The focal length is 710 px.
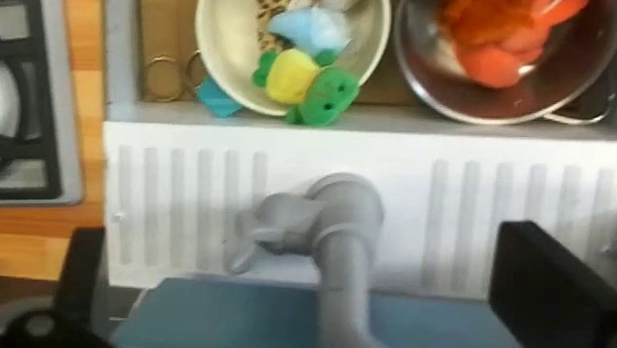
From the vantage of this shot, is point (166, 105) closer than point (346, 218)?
No

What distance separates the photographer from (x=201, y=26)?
48.2cm

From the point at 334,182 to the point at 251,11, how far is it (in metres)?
0.140

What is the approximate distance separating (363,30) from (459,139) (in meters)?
0.098

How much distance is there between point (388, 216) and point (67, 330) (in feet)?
1.229

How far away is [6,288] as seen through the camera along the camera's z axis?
1.611 feet

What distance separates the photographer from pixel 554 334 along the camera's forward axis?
0.143 meters

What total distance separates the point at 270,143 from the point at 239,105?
49mm

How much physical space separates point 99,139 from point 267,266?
5.64 inches

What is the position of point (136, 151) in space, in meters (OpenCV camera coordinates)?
(-0.117, -0.016, 0.472)

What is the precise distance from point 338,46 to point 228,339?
21.6 centimetres

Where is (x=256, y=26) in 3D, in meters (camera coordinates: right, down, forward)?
(-0.038, -0.105, 0.510)

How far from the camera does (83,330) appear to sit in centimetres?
10.8

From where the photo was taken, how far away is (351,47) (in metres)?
0.493

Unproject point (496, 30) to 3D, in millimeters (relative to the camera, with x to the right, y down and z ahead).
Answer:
(118, -92, 485)

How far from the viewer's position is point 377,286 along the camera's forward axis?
1.582ft

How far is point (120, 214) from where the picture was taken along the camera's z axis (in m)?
0.483

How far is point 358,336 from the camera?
324 mm

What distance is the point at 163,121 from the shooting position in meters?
0.473
